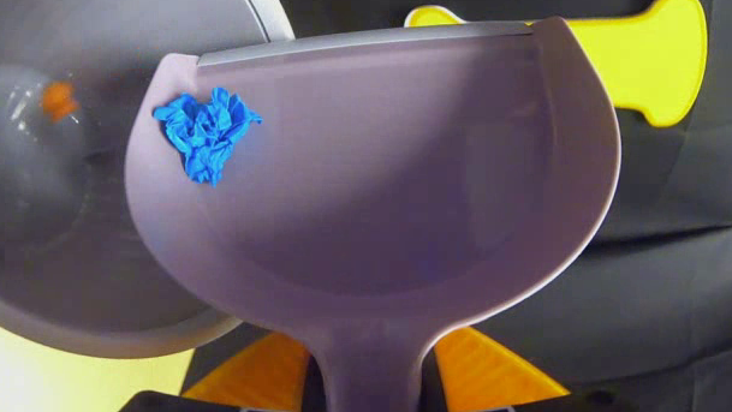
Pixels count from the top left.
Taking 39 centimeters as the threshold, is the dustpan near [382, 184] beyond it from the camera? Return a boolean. False
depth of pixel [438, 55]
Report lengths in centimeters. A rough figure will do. 16 centimeters
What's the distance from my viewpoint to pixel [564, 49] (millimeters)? 146 millimeters
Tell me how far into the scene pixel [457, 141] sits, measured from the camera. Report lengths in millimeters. 159 millimeters
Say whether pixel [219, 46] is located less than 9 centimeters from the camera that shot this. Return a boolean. False
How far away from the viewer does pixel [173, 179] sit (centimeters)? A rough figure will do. 16 centimeters
